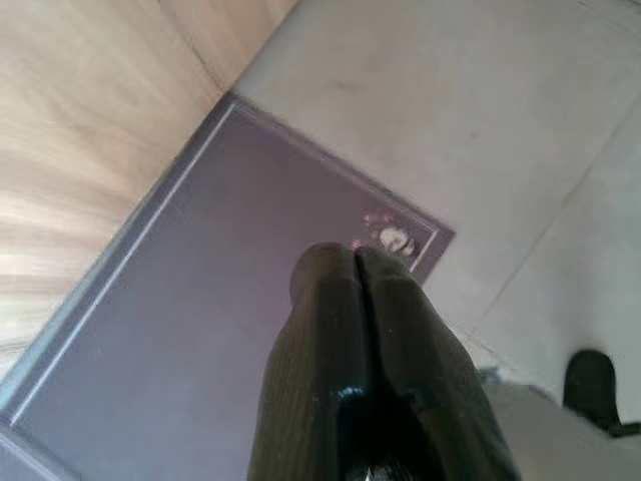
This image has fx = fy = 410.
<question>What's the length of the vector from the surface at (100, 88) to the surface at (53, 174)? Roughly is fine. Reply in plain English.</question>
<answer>Taking depth into account, the surface at (100, 88) and the surface at (53, 174) are 11 cm apart.</answer>
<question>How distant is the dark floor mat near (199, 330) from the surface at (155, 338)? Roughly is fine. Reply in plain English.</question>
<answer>distance from the surface at (155, 338) to the dark floor mat near (199, 330) is roughly 8 cm</answer>
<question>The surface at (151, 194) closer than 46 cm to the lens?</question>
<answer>No.</answer>
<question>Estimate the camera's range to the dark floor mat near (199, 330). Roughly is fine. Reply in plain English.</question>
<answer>The range from the camera to the dark floor mat near (199, 330) is 66 cm.</answer>
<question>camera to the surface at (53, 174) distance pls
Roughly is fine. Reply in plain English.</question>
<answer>The depth of the surface at (53, 174) is 44 cm.</answer>
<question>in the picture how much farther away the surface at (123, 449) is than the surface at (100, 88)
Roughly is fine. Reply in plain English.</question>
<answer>In this image, the surface at (123, 449) is behind the surface at (100, 88) by roughly 23 cm.</answer>
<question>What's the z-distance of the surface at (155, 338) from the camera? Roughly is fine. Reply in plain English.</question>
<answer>The surface at (155, 338) is at a depth of 67 cm.</answer>
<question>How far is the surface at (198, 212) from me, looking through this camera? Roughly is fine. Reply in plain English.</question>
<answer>The distance between the lens and the surface at (198, 212) is 69 cm.</answer>
